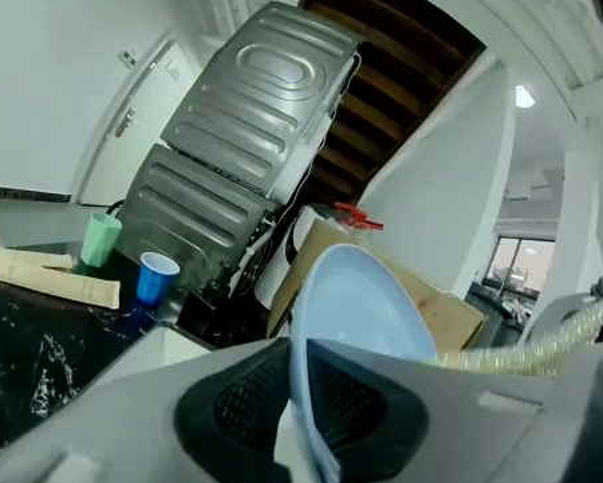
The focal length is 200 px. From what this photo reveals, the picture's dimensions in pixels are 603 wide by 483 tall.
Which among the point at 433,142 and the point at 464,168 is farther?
the point at 433,142

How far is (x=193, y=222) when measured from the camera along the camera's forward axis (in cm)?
64.0

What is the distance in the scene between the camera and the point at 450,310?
46.6cm

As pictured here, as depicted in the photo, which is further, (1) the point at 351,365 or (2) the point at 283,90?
(2) the point at 283,90

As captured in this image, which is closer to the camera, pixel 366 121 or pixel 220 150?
pixel 220 150

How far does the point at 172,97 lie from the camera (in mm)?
1911

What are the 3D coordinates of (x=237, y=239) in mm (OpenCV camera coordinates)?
(-215, -7, 661)

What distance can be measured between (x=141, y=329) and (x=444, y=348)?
0.739m

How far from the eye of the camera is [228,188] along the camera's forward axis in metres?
0.643

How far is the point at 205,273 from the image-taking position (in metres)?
0.660

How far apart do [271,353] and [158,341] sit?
334 mm

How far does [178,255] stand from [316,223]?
52.8 cm

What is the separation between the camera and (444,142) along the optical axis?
1208 millimetres

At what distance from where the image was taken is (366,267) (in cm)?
17.9

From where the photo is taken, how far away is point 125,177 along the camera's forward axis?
1903 millimetres

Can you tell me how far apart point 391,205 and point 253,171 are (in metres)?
1.317

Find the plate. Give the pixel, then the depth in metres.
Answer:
(355,305), 0.172 metres

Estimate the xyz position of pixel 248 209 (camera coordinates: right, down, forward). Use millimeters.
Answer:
(-177, -106, 657)
